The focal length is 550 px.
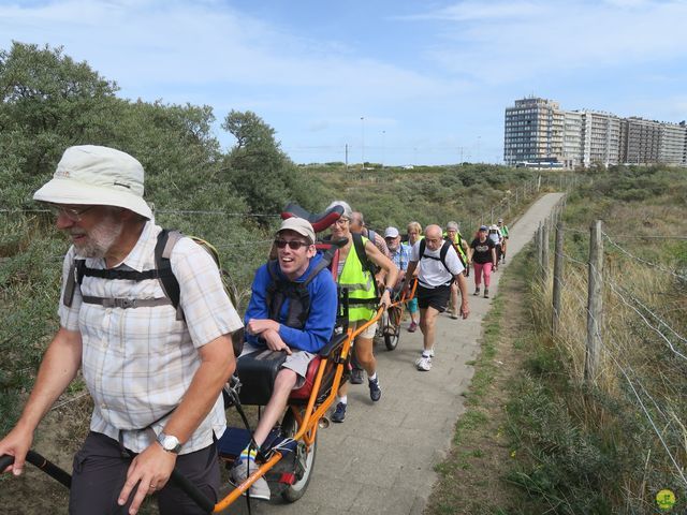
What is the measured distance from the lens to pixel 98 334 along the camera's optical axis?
1.94m

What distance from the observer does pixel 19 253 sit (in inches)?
144

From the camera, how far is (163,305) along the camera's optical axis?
1.87 metres

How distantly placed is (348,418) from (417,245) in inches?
115

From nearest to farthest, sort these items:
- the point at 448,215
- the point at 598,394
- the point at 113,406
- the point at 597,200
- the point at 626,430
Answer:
the point at 113,406, the point at 626,430, the point at 598,394, the point at 448,215, the point at 597,200

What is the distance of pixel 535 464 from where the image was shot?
4.00m

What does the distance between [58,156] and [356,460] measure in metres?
5.69

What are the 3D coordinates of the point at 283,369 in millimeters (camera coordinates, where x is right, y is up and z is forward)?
(-352, -663, 3262)

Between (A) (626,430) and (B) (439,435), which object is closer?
(A) (626,430)

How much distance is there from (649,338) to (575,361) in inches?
44.5

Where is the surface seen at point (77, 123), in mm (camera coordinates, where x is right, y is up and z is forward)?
(-3844, 1933, 7988)

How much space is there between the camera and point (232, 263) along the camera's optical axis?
634cm

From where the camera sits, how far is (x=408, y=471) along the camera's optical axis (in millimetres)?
4121

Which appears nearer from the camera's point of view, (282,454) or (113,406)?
(113,406)

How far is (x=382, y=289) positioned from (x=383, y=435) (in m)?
1.63

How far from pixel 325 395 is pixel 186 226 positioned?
290 centimetres

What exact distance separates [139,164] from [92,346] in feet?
2.20

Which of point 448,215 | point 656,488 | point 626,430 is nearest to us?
point 656,488

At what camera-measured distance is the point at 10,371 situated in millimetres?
3074

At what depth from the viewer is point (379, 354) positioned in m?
7.30

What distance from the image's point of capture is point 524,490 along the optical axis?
380cm

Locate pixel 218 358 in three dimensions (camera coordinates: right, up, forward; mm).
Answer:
(-419, -340, 1849)

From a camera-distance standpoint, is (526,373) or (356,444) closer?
(356,444)
